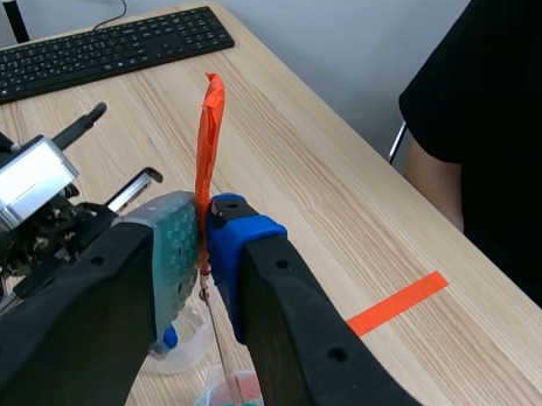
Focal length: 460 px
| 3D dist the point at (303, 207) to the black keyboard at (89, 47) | 17.6 inches |
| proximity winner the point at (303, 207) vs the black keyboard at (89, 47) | the point at (303, 207) |
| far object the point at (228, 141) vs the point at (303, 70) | the point at (303, 70) |
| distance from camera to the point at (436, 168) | 25.7 inches |
